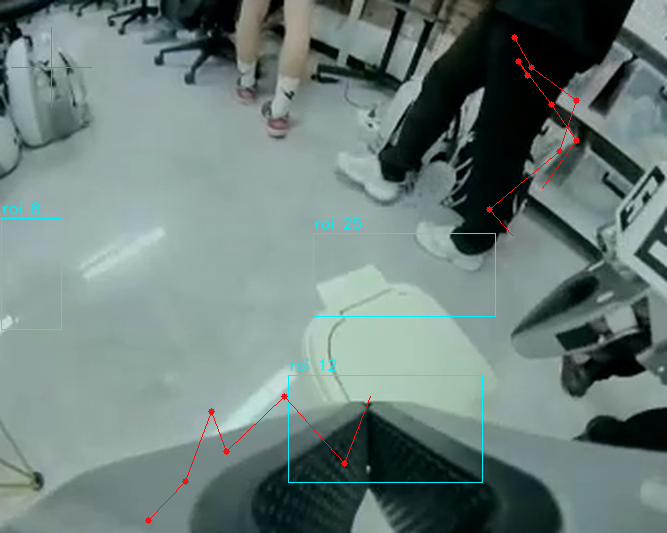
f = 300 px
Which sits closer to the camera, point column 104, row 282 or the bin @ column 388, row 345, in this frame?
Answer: the bin @ column 388, row 345
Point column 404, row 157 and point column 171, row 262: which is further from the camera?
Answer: point column 404, row 157
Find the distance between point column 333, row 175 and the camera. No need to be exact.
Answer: 120 centimeters
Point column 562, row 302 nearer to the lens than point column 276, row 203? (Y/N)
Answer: Y
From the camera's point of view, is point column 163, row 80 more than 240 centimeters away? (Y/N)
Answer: N
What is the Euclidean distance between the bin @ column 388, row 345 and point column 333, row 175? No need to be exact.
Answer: 96 centimeters
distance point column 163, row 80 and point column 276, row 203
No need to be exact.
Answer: 116 centimeters
